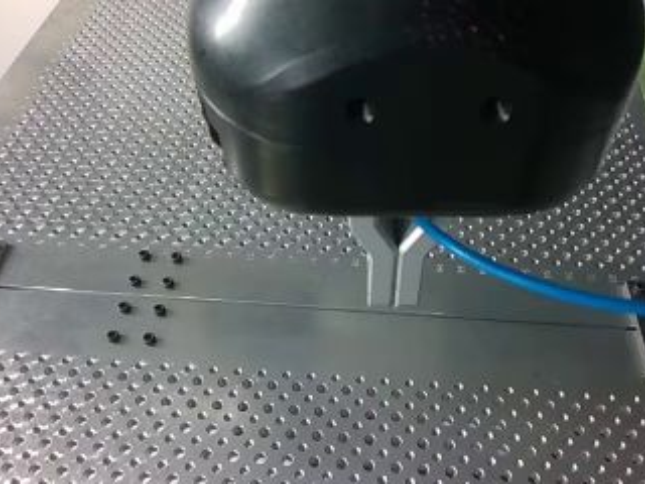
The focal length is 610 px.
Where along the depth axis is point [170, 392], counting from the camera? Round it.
Approximately 49 centimeters.
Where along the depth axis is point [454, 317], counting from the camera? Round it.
Approximately 53 centimeters.
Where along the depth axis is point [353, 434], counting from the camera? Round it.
Approximately 46 centimeters.
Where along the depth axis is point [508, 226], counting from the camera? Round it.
Approximately 61 centimeters.
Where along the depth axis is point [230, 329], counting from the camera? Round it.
Approximately 53 centimeters.
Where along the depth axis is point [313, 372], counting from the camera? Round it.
Approximately 50 centimeters.
